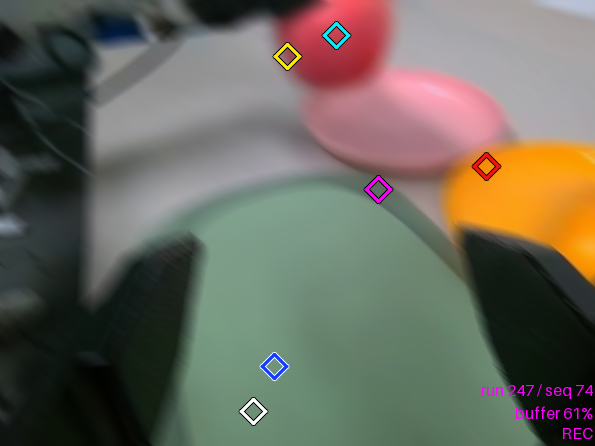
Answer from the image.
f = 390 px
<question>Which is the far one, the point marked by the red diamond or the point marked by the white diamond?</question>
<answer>point marked by the red diamond</answer>
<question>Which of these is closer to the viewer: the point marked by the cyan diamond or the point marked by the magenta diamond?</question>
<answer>point marked by the cyan diamond</answer>
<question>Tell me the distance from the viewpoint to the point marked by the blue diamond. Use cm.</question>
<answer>20.1</answer>
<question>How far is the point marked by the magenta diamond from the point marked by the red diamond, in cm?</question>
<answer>8.9</answer>
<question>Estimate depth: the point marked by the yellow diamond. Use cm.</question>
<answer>27.2</answer>
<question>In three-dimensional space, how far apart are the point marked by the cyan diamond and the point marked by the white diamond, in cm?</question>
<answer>22.7</answer>
